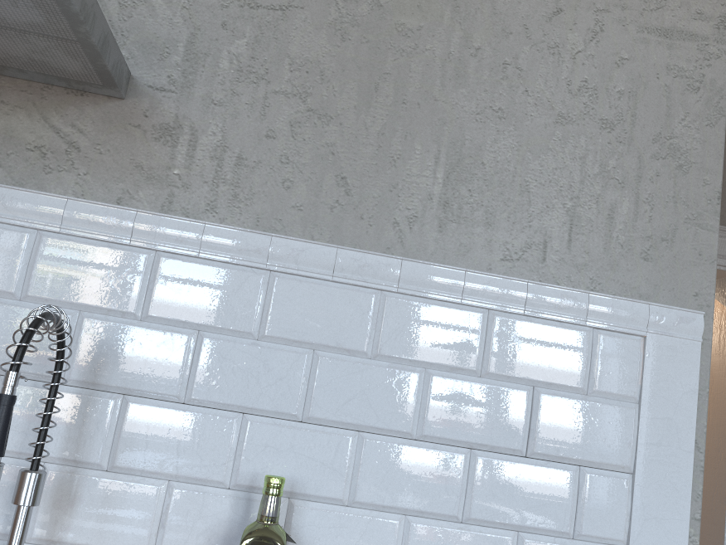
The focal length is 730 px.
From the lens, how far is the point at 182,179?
129 centimetres

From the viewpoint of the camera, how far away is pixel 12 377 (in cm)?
91

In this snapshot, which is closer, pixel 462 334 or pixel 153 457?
pixel 153 457

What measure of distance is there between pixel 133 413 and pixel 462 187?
684 millimetres

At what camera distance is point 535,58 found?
1.40 meters

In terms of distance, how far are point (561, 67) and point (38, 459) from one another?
3.70 feet

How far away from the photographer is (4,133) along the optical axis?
50.2 inches

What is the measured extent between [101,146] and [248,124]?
255 mm

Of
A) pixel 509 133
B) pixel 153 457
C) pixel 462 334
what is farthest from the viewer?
pixel 509 133

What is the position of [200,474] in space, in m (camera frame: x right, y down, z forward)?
(-0.25, 0.32, 1.17)

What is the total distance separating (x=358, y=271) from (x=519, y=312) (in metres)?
0.29

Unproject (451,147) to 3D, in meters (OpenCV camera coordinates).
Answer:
(0.16, -0.23, 1.35)

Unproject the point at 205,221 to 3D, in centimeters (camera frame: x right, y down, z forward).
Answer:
(-27, -9, 128)

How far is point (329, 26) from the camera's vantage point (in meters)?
1.37

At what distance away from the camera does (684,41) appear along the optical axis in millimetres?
1444

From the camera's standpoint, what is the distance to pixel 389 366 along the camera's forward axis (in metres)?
1.23

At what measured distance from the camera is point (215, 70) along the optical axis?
1333 mm

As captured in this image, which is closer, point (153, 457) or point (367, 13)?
point (153, 457)

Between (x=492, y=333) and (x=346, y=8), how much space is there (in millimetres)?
665

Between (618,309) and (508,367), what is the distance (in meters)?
0.23

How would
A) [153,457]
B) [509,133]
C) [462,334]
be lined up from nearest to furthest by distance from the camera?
[153,457]
[462,334]
[509,133]

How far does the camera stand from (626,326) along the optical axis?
1.28m

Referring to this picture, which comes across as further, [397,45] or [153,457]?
[397,45]
